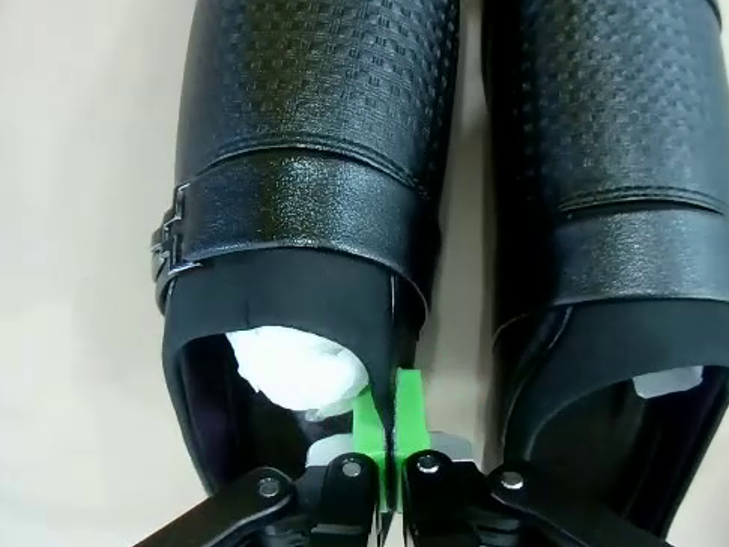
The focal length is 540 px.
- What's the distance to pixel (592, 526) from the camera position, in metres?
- 0.081 metres, roughly.
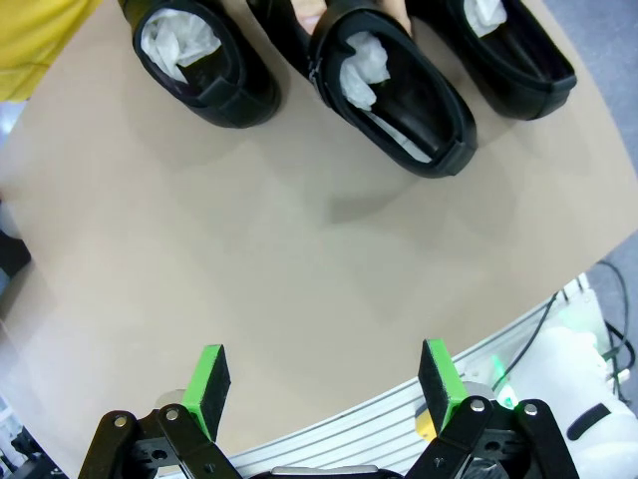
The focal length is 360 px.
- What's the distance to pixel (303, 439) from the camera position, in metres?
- 0.590 metres, roughly.
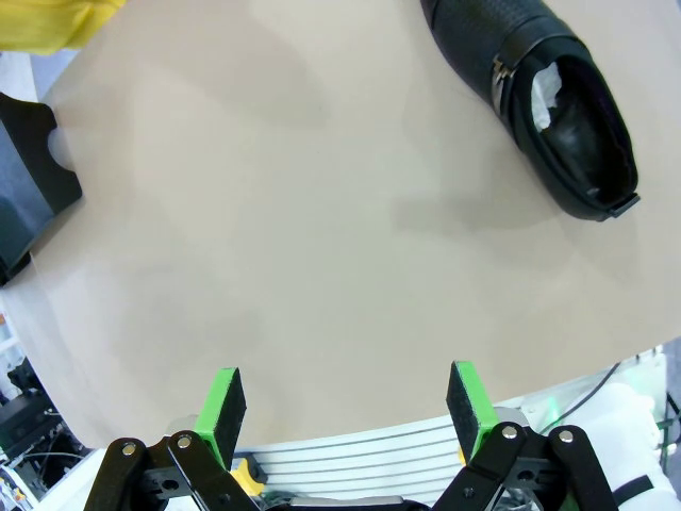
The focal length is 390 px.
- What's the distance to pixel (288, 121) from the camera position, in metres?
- 0.340 metres, roughly.
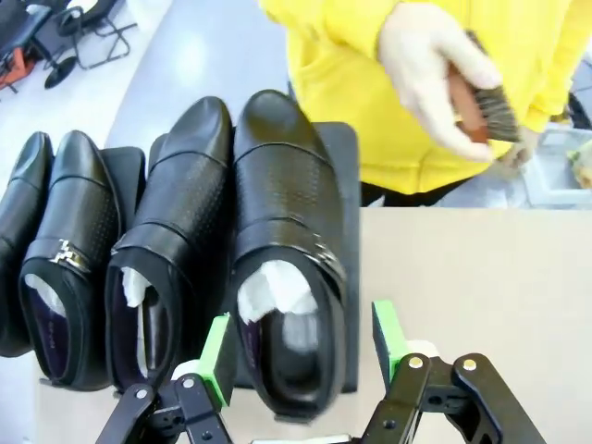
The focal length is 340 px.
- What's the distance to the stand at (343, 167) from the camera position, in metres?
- 0.300 metres, roughly.
